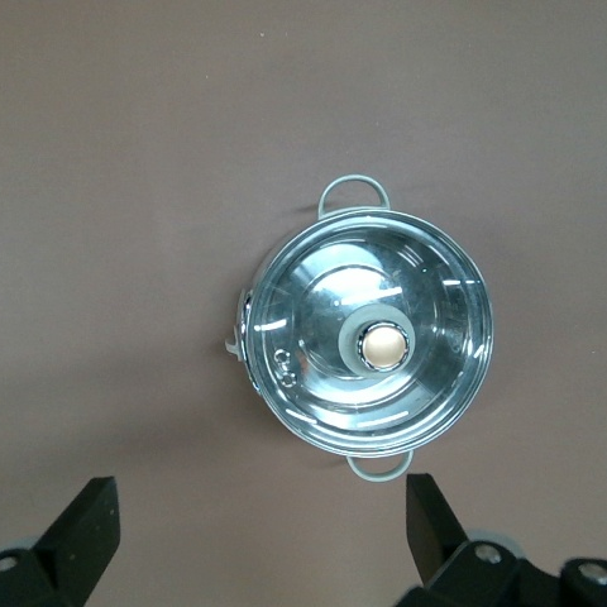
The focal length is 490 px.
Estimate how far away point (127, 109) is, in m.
0.558
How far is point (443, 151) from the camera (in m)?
0.582
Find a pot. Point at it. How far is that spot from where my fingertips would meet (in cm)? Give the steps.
Where the fingertips would meet: at (263, 483), depth ≈ 16.4 cm
Pot: at (363, 331), depth ≈ 42.4 cm
Ahead = object depth − fingertip depth = 42.4 − 16.4 = 26.0 cm
Right of the fingertips ≈ 7.0 cm
Down from the fingertips ≈ -3.7 cm
Total distance = √(ahead² + right² + down²) = √(26.0² + 7.0² + (-3.7)²) = 27.2 cm
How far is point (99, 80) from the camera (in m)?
0.553
